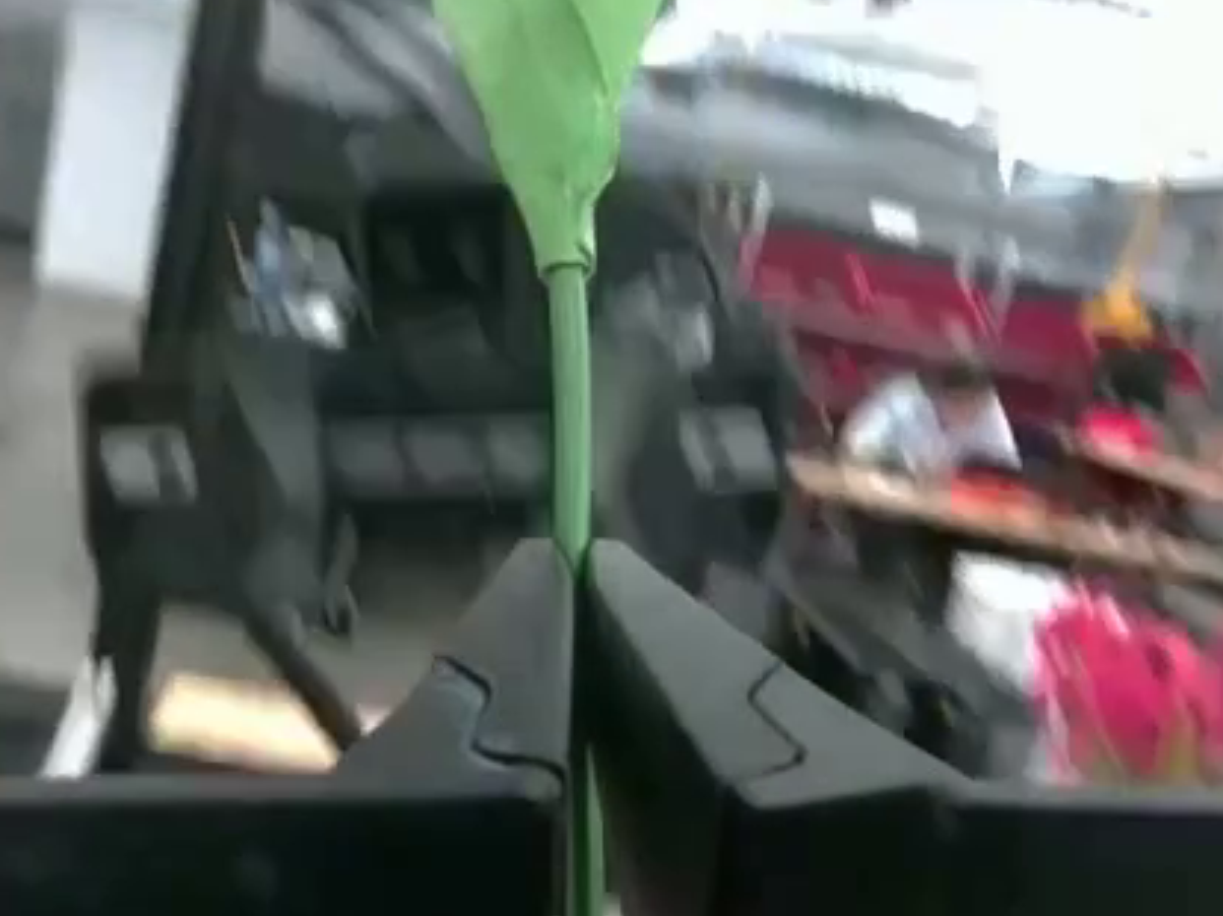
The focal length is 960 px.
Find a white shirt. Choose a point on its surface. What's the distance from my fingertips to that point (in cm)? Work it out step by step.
Where the fingertips would meet: pixel (575, 575), depth ≈ 10.9 cm
White shirt: pixel (896, 426), depth ≈ 340.2 cm
Ahead = object depth - fingertip depth = 340.2 - 10.9 = 329.3 cm
Right of the fingertips ≈ 146.8 cm
Down from the fingertips ≈ 3.3 cm
Distance = √(ahead² + right² + down²) = √(329.3² + 146.8² + 3.3²) = 360.6 cm
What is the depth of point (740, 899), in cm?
5.6
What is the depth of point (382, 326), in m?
0.254
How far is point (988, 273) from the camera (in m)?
4.394
